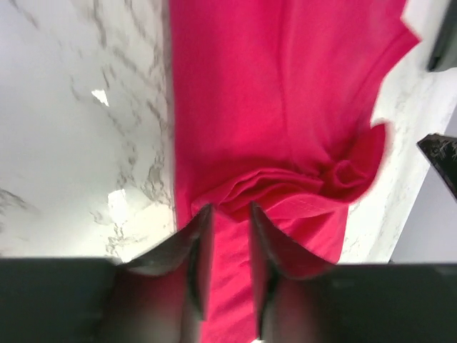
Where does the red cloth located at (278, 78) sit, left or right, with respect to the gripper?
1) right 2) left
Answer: 1
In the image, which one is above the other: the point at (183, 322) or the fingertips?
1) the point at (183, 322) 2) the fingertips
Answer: 2
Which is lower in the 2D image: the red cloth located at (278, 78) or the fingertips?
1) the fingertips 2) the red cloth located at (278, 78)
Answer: 1
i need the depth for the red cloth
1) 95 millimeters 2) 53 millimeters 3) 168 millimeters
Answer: 3
